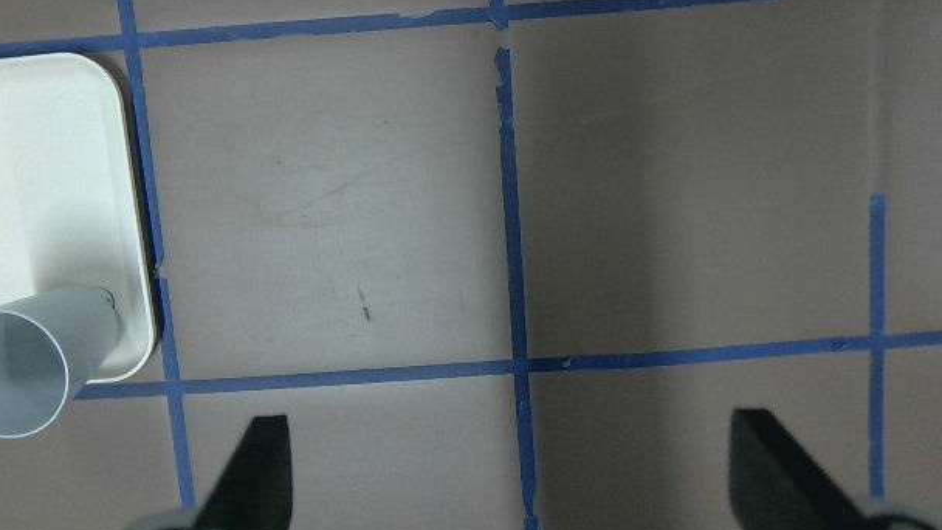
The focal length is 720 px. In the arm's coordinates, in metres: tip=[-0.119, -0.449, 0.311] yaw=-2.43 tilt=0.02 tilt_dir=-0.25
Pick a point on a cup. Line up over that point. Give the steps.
Cup: at (24, 354)
Spot straight below the gripper: (478, 210)
Offset right in the image ~ -0.295 m
Offset up in the image ~ -0.084 m
Image right, in the arm's axes = (cos(yaw), sin(yaw)) = (cos(-2.43), sin(-2.43)) = (-0.757, -0.653)
Image up, in the arm's axes = (-sin(yaw), cos(yaw)) = (0.653, -0.757)
Move = offset right * image right + offset up * image up = -0.295 * (-0.757, -0.653) + (-0.084) * (0.653, -0.757) = (0.168, 0.256) m
New position = tip + move = (-0.119, -0.449) + (0.168, 0.256) = (0.049, -0.193) m
Length of the move = sqrt(0.168**2 + 0.256**2) = 0.306 m
Lined up to begin with (within 0.02 m)? 0.306 >= 0.02, so no
